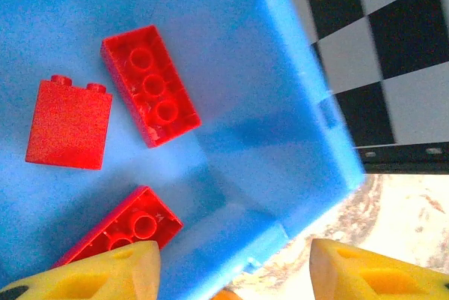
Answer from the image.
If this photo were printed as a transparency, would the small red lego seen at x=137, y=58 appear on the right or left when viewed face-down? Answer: Right.
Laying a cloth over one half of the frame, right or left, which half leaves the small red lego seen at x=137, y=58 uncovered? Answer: Right.
